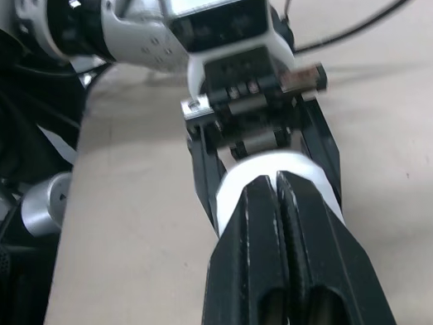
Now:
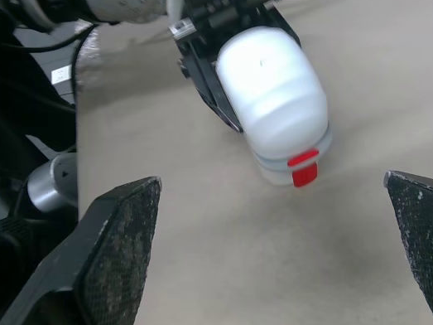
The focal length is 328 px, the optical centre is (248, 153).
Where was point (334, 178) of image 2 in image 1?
hidden
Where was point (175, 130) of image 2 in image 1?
[178, 185]
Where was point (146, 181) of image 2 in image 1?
on the gripper
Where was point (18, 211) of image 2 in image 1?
[5, 232]
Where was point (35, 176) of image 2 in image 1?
[32, 194]
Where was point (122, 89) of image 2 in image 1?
[132, 127]
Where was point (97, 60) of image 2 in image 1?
[112, 89]
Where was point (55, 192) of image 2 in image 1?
[48, 216]
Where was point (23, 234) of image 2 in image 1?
[1, 265]
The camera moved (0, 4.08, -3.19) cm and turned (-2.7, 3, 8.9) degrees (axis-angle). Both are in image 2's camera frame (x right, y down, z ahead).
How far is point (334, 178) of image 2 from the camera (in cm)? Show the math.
Match in image 1: hidden, so can't triangulate
Depth by eye ≈ 22.4 cm
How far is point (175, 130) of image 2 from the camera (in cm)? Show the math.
Match in image 1: (178, 185)
Lens distortion: small
Without the rotation = (178, 185) rotated by (2.7, -3, -8.9) degrees = (165, 182)
Parallax in y = 182 - 130 = 52 px
Pixels from centre = 182 - 153 = 29 px
Depth = (focal length · move down - pixels from centre · move ahead) / parallax = (328 · 4.08 - 29 · (-3.19)) / 52 = (1338.24 - (-92.51)) / 52 = 1430.75 / 52 = 27.5 cm
